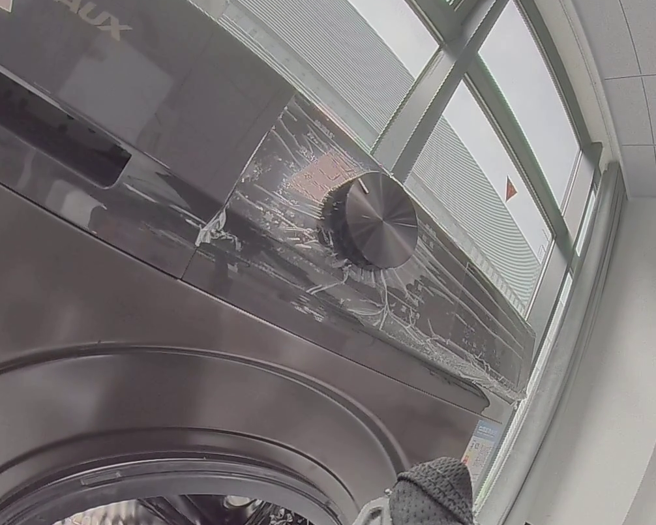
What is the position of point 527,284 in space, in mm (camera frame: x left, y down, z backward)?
(-1233, 107, -1879)

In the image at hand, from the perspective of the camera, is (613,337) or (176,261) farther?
(613,337)

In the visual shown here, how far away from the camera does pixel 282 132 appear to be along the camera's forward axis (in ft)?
0.574

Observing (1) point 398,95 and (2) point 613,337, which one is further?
(2) point 613,337

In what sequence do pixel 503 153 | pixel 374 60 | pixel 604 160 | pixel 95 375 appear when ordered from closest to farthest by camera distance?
pixel 95 375
pixel 374 60
pixel 503 153
pixel 604 160

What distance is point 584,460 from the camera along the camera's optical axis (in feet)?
4.980

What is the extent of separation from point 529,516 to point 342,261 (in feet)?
8.358

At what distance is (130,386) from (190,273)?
0.210 feet

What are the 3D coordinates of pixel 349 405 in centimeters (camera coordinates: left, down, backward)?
(-1.3, 9.4, -21.2)

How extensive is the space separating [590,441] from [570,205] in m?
1.653

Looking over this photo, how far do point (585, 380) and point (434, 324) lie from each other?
2323 mm

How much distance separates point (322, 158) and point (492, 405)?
0.969 ft

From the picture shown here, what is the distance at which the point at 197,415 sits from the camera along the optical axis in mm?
173

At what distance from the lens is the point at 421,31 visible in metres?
1.203

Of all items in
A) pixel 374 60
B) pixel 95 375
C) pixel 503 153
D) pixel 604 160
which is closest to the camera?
pixel 95 375

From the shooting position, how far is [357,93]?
1.126m

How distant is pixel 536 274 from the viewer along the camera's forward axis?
6.341 ft

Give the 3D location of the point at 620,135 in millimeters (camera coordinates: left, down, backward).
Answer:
(-2016, -1027, -1836)

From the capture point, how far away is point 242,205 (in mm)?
159

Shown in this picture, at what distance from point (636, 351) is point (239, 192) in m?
2.555

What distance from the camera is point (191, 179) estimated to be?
14.7cm

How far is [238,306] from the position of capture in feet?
0.556

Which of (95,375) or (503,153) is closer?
(95,375)
